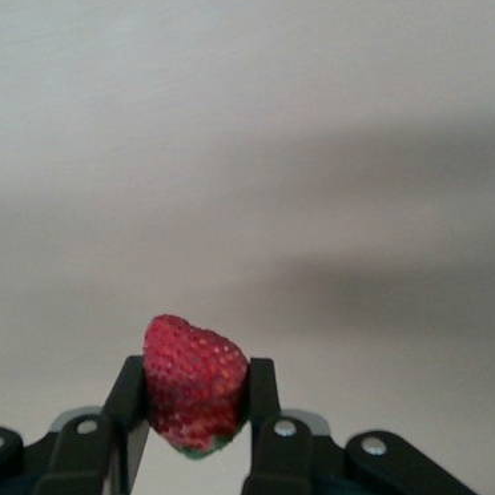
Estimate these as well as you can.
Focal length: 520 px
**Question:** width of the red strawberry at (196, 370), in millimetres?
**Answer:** 27

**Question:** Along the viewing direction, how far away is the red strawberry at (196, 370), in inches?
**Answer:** 5.5

